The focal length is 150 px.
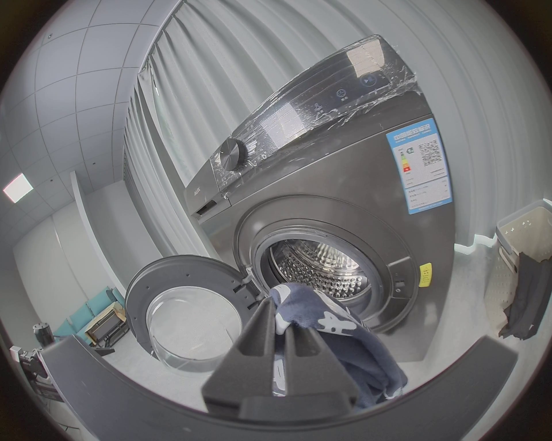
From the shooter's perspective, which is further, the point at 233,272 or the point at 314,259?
the point at 314,259

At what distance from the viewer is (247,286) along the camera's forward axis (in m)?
0.428

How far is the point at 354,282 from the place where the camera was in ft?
1.797

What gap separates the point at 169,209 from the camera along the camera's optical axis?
4.692 ft

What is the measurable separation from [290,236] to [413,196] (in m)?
0.215

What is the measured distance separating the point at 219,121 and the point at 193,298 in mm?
1039

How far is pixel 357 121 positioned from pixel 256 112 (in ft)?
0.508

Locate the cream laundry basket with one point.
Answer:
(526, 230)

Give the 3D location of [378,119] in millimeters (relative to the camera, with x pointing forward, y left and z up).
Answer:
(135, -122, 121)

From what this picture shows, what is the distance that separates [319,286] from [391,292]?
342 millimetres

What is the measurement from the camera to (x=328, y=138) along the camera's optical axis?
0.574 ft

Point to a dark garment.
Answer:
[526,299]

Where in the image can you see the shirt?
(339, 338)

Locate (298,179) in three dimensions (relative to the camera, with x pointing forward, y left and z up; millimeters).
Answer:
(226, -34, 63)

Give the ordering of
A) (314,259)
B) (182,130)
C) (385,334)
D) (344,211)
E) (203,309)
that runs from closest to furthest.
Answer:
(344,211)
(385,334)
(203,309)
(314,259)
(182,130)

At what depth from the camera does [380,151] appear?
151mm

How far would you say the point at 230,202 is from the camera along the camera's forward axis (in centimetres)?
32.9

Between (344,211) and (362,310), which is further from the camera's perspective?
(362,310)

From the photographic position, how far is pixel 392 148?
14.2 centimetres

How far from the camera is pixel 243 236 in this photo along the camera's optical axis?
380 millimetres
